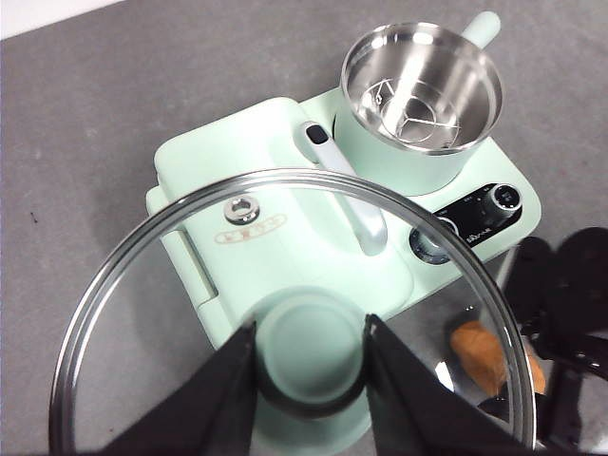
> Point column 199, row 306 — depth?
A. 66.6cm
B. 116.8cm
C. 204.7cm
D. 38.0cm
D.
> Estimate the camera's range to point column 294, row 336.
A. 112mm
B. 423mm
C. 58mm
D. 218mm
A.
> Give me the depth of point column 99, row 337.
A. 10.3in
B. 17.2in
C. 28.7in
B.
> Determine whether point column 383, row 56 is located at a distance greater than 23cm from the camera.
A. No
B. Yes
B.
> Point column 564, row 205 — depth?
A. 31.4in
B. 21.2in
B.
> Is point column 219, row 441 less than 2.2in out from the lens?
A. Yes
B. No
B.
